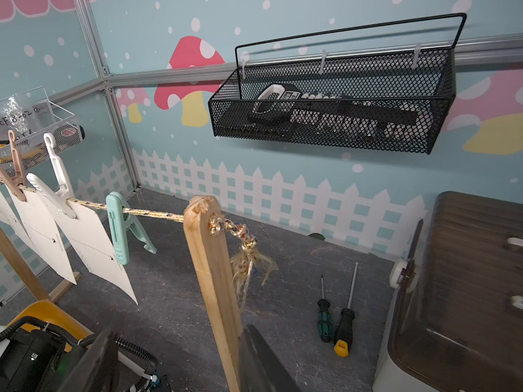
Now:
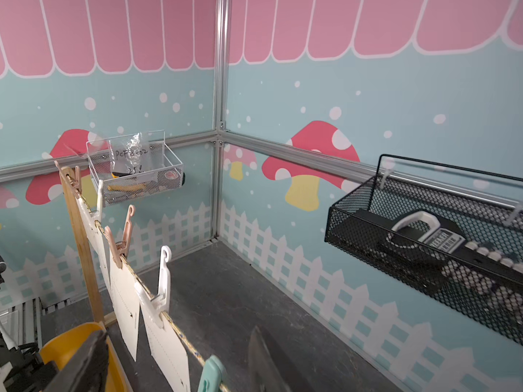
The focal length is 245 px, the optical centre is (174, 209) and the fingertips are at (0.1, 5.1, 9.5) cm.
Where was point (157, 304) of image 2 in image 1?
[61, 193]
